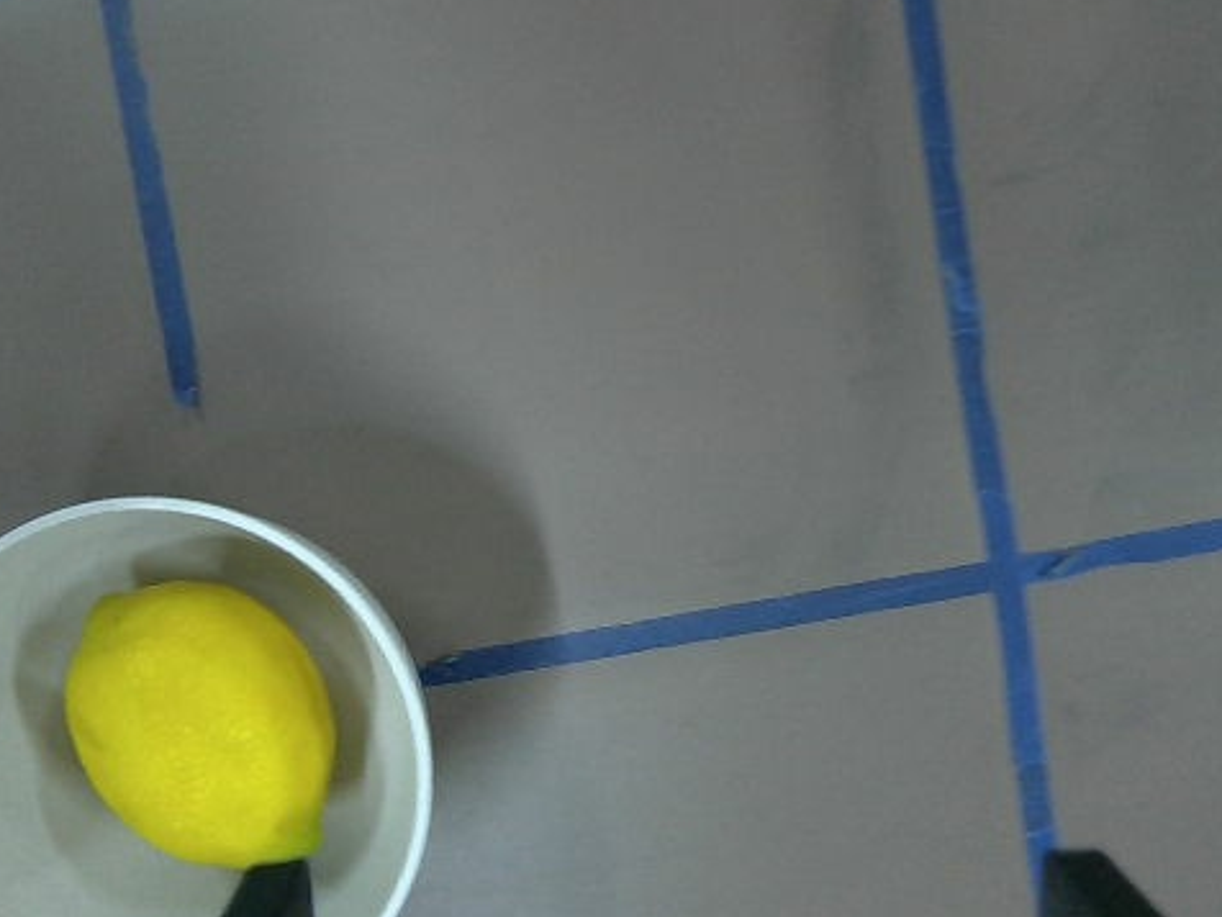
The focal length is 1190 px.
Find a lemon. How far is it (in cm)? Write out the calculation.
Pixel: (201, 728)
Edge pixels: (180, 855), (219, 583)
Size in the image = √((219 - 180)² + (855 - 583)²) = 275 px
Physical size ≈ 7.9 cm
Distance from the camera = focal length × physical size / size in the image = 1190 × 7.9 / 275 = 34.2 cm
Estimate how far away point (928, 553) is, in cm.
37.5
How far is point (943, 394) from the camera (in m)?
0.371
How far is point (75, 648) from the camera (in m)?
0.373
